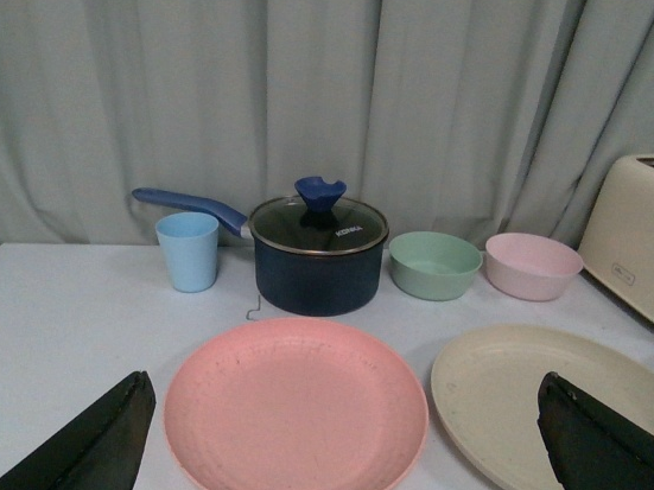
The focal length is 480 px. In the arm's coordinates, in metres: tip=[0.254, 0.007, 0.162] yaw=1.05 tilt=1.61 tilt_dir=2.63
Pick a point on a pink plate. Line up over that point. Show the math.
Pink plate: pixel (297, 418)
Going straight down, the gripper lands: below the image
Offset right in the image ≈ 0.004 m
Offset up in the image ≈ 0.243 m
Image right, in the arm's axes = (cos(yaw), sin(yaw)) = (cos(1.05), sin(1.05)) = (0.498, 0.867)
Image up, in the arm's axes = (-sin(yaw), cos(yaw)) = (-0.867, 0.498)
Move = offset right * image right + offset up * image up = 0.004 * (0.498, 0.867) + 0.243 * (-0.867, 0.498) = (-0.209, 0.124) m
New position = tip + move = (0.254, 0.007) + (-0.209, 0.124) = (0.045, 0.131) m
Length of the move = sqrt((-0.209)^2 + 0.124^2) = 0.243 m
Lined up to begin with (within 0.02 m)? 0.243 >= 0.02, so no
